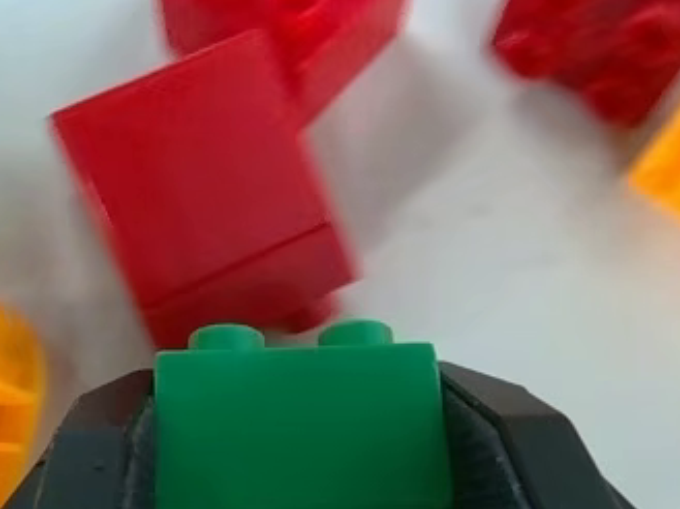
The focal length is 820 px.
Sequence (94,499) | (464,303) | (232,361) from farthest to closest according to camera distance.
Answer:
(464,303)
(232,361)
(94,499)

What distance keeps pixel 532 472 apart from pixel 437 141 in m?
0.088

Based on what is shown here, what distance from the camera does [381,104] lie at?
0.500ft

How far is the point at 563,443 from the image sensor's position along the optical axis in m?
0.074

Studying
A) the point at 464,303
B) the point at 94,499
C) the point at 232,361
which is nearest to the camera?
the point at 94,499

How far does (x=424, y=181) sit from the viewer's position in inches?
5.77

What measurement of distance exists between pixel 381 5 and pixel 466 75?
23 millimetres

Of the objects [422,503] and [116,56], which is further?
[116,56]

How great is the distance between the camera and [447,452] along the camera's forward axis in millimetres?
88

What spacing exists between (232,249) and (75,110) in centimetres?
3.0

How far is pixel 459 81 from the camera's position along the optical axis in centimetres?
15.5

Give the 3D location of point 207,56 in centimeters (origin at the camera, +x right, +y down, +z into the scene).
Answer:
(-1.9, -2.8, 11.9)

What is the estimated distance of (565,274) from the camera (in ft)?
0.460

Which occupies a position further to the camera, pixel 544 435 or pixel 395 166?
pixel 395 166

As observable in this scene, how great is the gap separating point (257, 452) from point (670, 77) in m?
0.098

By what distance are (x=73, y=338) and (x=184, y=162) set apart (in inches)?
1.41

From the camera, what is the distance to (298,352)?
93mm

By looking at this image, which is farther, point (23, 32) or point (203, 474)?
point (23, 32)

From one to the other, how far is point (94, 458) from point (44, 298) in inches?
2.59

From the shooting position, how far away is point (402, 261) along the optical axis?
14.0cm

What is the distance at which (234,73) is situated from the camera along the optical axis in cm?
11.9

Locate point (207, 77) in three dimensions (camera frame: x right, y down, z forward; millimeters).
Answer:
(-19, -25, 118)

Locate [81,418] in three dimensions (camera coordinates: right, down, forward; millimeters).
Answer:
(-26, 16, 79)
